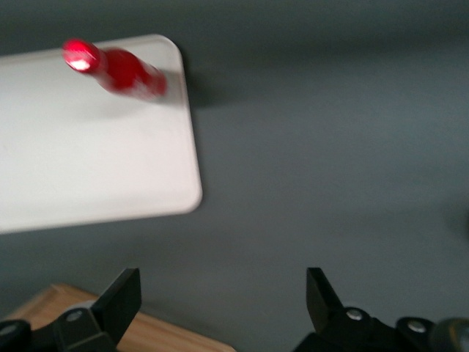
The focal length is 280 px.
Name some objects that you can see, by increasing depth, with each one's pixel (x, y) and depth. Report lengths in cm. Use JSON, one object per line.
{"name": "red bottle", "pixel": [117, 70], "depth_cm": 27.9}
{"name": "white tray", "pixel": [73, 151], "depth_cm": 44.4}
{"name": "brown wooden board", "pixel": [146, 333], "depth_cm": 46.2}

